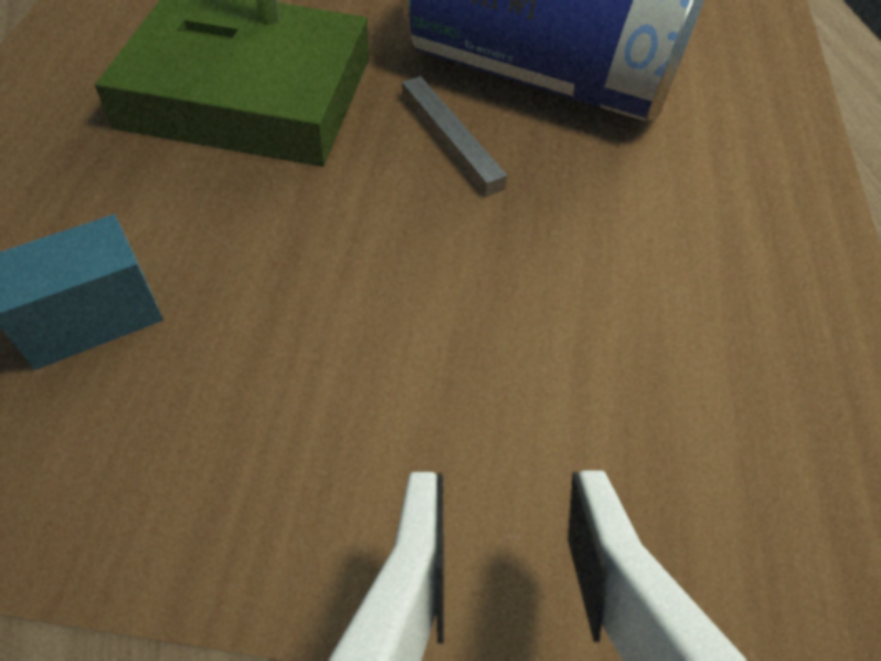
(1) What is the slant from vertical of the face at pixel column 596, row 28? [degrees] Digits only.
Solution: 28
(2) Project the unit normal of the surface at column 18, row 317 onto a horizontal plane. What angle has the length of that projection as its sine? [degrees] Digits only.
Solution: 90
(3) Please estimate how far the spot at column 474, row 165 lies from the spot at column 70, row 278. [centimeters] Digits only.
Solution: 15.8
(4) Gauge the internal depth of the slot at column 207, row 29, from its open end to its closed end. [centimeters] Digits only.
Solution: 0.5
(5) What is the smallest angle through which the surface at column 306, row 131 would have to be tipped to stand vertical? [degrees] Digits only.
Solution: 0
